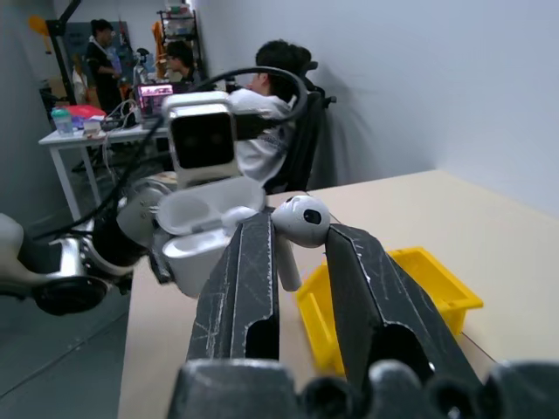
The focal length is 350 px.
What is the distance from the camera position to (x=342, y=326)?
0.077 meters

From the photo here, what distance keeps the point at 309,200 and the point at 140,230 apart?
269 mm

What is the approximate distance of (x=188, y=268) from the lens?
0.159 metres

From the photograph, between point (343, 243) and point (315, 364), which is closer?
point (343, 243)

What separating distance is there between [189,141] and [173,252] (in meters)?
0.097

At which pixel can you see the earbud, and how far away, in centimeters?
[300, 223], 9.7 centimeters

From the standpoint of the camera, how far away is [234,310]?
6.1 cm

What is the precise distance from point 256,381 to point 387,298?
31 millimetres

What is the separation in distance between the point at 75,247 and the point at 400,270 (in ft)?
1.205

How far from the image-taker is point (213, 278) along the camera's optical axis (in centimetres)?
6.8

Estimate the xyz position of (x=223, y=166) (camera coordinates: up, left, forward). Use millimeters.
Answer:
(30, 37, 244)

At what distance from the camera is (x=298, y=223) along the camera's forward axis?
0.097 metres

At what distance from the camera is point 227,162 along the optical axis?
9.61 inches

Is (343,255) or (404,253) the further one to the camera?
(404,253)

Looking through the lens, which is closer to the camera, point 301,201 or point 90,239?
point 301,201

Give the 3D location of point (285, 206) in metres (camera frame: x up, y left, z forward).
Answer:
(0.001, -0.003, 0.100)

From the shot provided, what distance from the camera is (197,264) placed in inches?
6.28

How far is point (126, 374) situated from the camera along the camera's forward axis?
36.7cm
